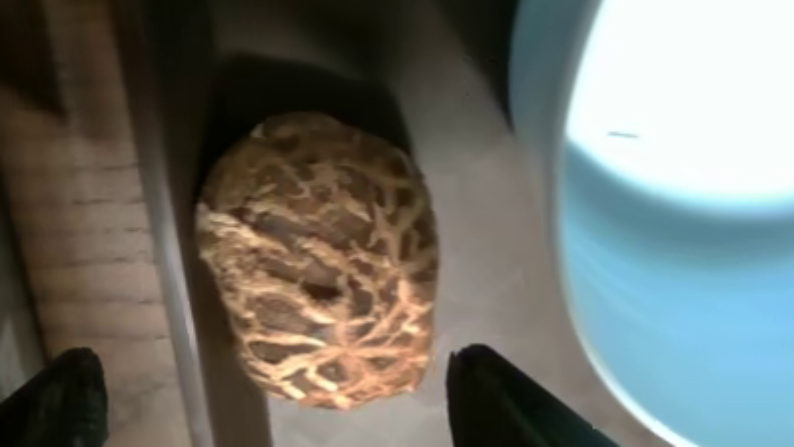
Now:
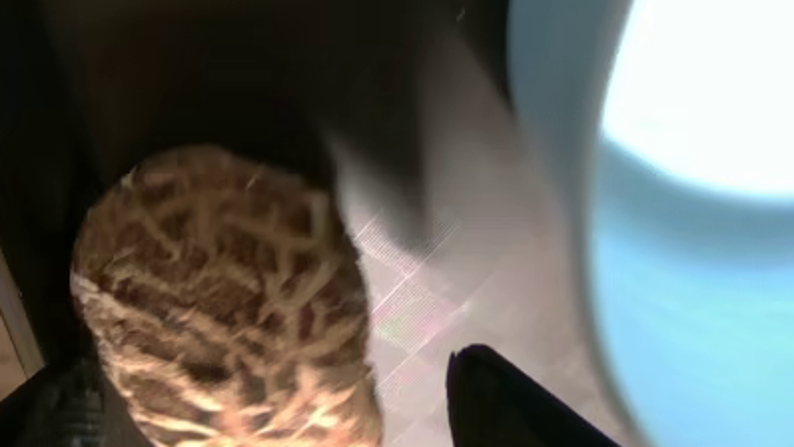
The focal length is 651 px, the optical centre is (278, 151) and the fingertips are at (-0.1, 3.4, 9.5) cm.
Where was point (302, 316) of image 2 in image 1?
[402, 241]
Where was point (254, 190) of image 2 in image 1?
[360, 143]
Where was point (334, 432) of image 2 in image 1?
[415, 339]
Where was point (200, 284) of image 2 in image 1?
[324, 216]
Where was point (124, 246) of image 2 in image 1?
[263, 184]
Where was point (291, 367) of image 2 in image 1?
[394, 282]
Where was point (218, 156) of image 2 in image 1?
[327, 118]
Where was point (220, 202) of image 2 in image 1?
[337, 151]
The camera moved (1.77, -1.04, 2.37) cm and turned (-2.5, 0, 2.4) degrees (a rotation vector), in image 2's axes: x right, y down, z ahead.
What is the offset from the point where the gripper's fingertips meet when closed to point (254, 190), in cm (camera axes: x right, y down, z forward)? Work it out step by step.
In image 1: (360, 143)
Lens distortion: small
With the camera's turn undone = (360, 143) rotated by (2.5, 0, -2.4) degrees = (359, 111)
Shift in x = 359 - 254 = 105 px
Pixels from centre = 359 - 278 = 81 px
Depth = (focal length * move right - pixels from centre * move ahead) / shift = (651 * 1.77 - 81 * 2.37) / 105 = (1152.27 - 191.97) / 105 = 960.3 / 105 = 9.1 cm
Right of the camera = (x - centre x) * depth / focal length = (254 - 278) * 9.1 / 651 = -0.3 cm
Down from the camera = (y - centre y) * depth / focal length = (190 - 151) * 9.1 / 651 = 0.5 cm
Offset = (right, down, depth) - fingertips = (-0.3, 0.5, 9.1) - (-0.1, 3.4, 9.5) = (-0.2, -2.9, -0.4) cm
Between the fingers? no
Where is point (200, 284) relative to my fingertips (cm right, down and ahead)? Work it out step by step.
In image 1: (324, 216)
Lens distortion: small
With the camera's turn undone = (324, 216) rotated by (2.5, 0, -2.4) degrees = (326, 185)
Shift in x = 326 - 200 = 126 px
Pixels from centre = 326 - 278 = 48 px
Depth = (focal length * move right - pixels from centre * move ahead) / shift = (651 * 1.77 - 48 * 2.37) / 126 = (1152.27 - 113.76) / 126 = 1038.51 / 126 = 8.2 cm
Right of the camera = (x - centre x) * depth / focal length = (200 - 278) * 8.2 / 651 = -1.0 cm
Down from the camera = (y - centre y) * depth / focal length = (284 - 151) * 8.2 / 651 = 1.7 cm
Offset = (right, down, depth) - fingertips = (-1.0, 1.7, 8.2) - (-0.1, 3.4, 9.5) = (-0.9, -1.7, -1.3) cm
Between the fingers? no
